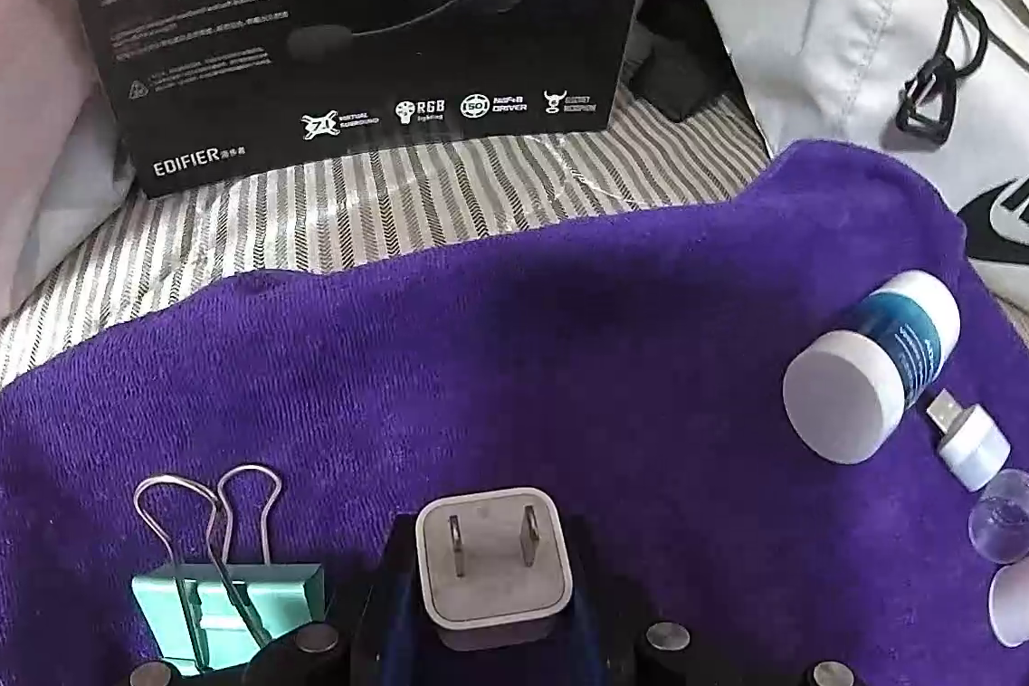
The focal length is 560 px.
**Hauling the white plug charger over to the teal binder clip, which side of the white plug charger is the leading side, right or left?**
Left

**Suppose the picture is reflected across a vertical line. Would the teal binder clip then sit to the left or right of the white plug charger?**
Right

